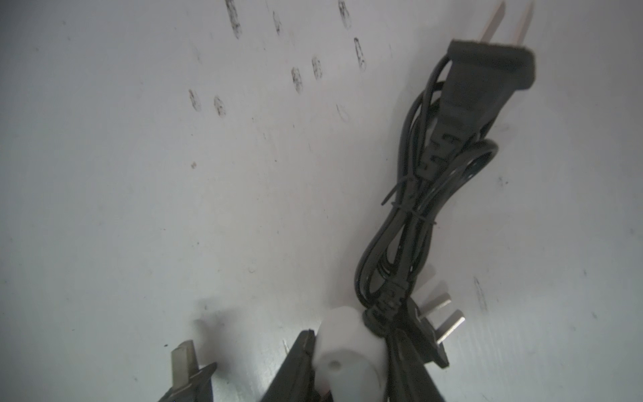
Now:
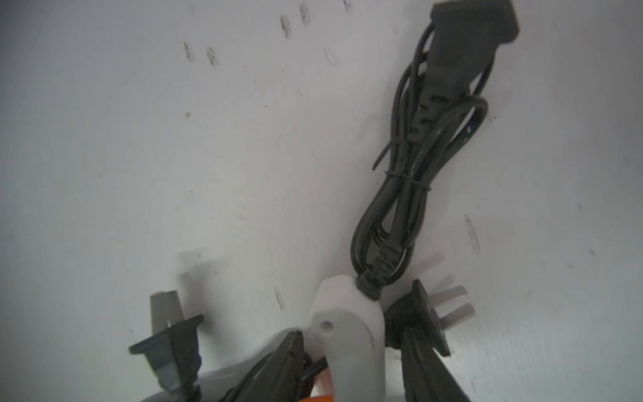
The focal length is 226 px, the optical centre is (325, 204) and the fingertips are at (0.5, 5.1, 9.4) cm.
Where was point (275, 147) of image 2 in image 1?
[283, 200]
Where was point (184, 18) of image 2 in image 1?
[191, 67]
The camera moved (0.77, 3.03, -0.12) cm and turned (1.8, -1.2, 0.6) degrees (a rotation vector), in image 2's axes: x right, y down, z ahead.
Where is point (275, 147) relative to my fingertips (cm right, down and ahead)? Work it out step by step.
Match in image 1: (283, 200)
Lens distortion: small
Without the rotation = (283, 200) rotated by (-1.8, 1.2, -0.6) degrees = (288, 208)
Parallax in y = 208 − 147 = 61 px
Pixels from centre = 208 − 204 = 4 px
Depth = (focal length × move down − pixels from centre × move ahead) ÷ parallax = (226 × 3.03 − 4 × (-0.12)) ÷ 61 = (684.78 − (-0.48)) ÷ 61 = 685.26 ÷ 61 = 11.2 cm
Right of the camera ≈ -2.5 cm
Down from the camera ≈ -2.6 cm
Offset = (right, down, depth) − fingertips = (-2.5, -2.6, 11.2) − (0.5, 5.1, 9.4) = (-3.0, -7.7, 1.8) cm
Between the fingers? no
